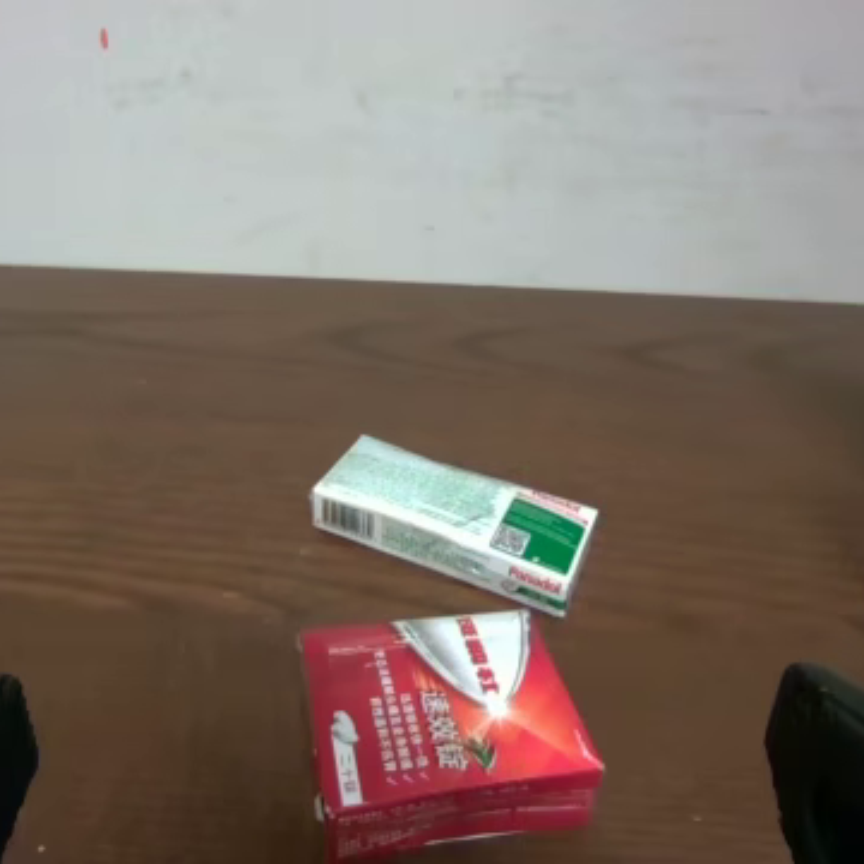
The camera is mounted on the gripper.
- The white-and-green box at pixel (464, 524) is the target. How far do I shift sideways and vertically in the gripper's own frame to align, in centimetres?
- It's 3.5 cm to the right and 10.8 cm down.
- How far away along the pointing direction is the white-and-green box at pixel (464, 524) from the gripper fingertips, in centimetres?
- Something like 20.9 cm.
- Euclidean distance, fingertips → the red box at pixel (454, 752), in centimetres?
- Around 15.3 cm, I'd say.
